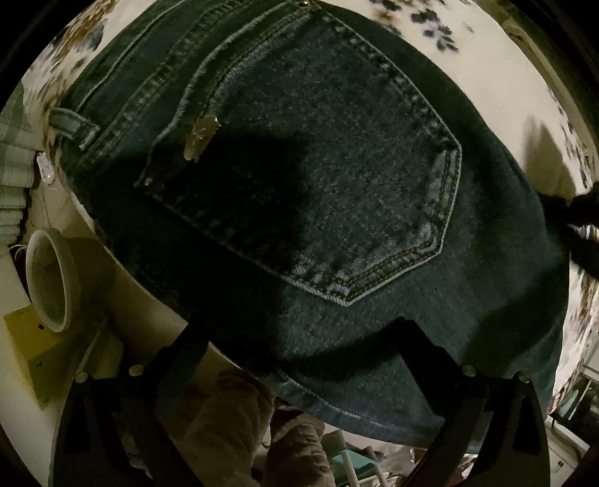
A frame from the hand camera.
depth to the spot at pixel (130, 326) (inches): 20.4
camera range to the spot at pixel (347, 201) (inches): 4.0
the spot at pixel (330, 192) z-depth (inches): 3.9
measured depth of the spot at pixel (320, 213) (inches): 3.9
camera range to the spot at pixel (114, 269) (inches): 19.3
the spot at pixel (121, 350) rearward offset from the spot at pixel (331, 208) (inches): 15.4
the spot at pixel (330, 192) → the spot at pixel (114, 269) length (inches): 26.4
